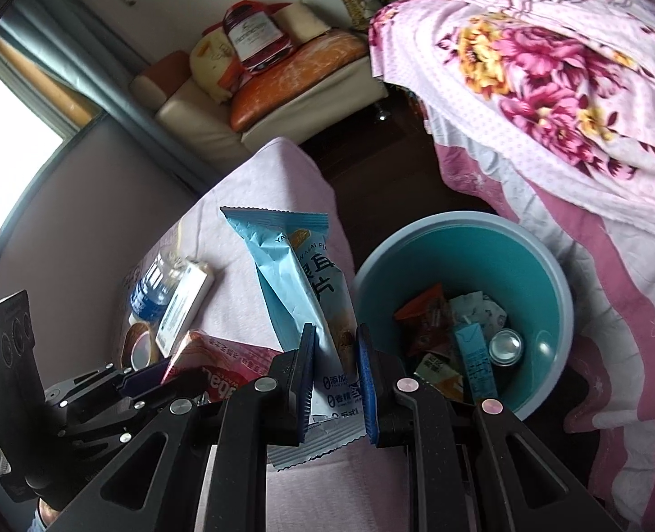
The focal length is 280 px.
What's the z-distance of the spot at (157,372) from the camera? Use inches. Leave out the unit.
6.1
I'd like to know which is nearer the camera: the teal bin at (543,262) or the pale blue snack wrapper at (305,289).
pale blue snack wrapper
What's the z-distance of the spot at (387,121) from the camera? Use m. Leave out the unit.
1.129
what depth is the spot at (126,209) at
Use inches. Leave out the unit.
31.4
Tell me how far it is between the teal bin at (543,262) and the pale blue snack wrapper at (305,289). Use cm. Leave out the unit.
23.5
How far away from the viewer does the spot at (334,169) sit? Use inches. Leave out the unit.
45.6
